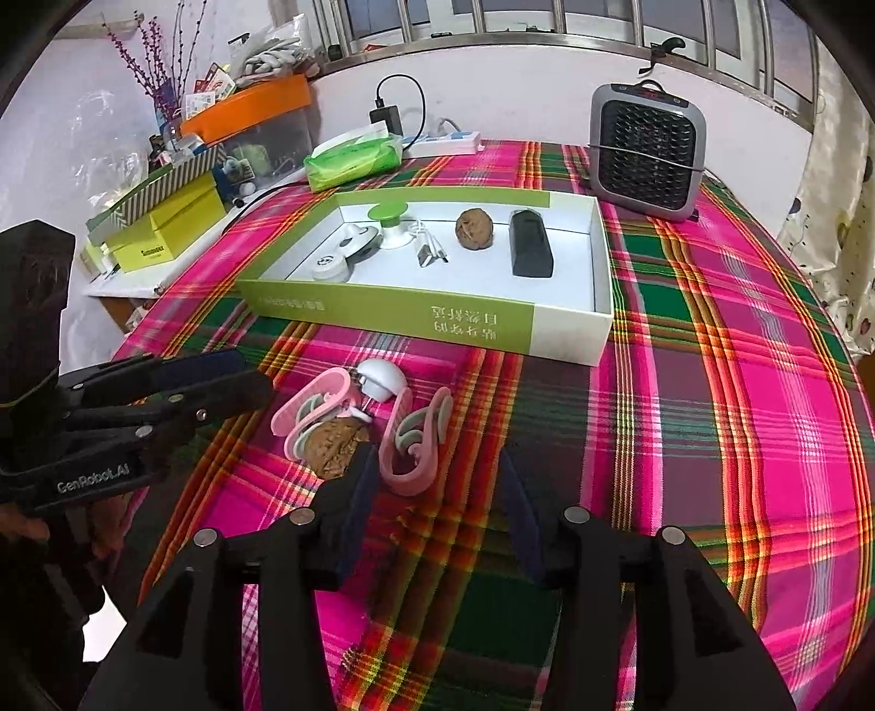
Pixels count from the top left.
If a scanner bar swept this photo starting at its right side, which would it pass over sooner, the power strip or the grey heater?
The grey heater.
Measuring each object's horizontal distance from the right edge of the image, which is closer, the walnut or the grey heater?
The grey heater.
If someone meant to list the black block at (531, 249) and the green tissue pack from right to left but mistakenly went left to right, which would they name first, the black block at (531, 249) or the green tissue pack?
The green tissue pack.
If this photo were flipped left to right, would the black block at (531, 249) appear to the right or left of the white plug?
Left.
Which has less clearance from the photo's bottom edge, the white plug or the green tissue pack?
The white plug.
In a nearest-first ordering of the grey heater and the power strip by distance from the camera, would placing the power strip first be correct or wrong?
Wrong.
